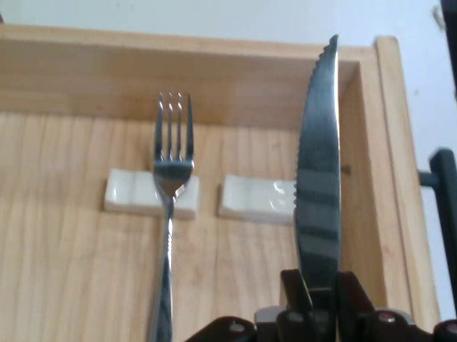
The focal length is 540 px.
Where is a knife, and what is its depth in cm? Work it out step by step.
Pixel: (316, 211)
Edges: (296, 189), (339, 189)
Size in pixels = 339 - 296 = 43 px
Actual size ~ 1.4 cm
Distance from the camera = focal length * actual size / size in pixels = 540 * 1.4 / 43 = 17.6 cm
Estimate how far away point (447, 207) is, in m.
0.428
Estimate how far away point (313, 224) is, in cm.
18.0
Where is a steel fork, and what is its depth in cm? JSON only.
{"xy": [172, 166], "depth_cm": 43.8}
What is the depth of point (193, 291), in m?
0.418
